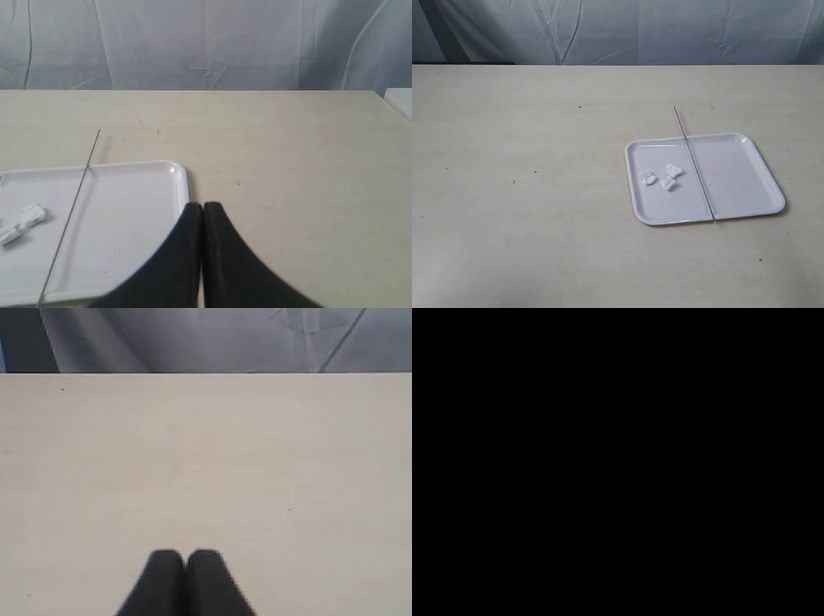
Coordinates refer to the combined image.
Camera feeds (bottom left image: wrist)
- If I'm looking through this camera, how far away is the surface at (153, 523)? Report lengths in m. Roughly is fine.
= 0.46
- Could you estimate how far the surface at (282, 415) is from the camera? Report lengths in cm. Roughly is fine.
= 60
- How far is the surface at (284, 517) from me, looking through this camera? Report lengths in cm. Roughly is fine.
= 46
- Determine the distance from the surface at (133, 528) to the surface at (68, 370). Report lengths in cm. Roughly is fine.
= 60
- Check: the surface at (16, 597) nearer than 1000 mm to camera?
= yes
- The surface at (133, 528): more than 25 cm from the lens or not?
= yes
